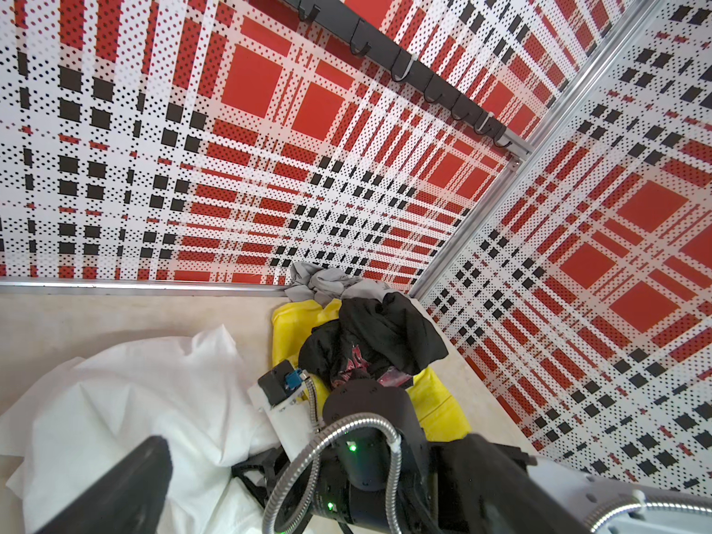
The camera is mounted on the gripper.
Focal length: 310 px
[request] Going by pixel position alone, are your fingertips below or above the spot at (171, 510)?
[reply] above
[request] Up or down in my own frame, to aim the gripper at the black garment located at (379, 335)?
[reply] down
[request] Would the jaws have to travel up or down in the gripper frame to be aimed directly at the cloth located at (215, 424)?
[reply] down
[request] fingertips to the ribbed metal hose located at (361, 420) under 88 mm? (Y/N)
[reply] N
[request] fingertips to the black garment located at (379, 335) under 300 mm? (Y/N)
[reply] N
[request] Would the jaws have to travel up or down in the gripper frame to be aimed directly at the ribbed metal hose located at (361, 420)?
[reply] down
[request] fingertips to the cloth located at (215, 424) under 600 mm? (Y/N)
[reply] Y
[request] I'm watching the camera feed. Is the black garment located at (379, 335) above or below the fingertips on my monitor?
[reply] above
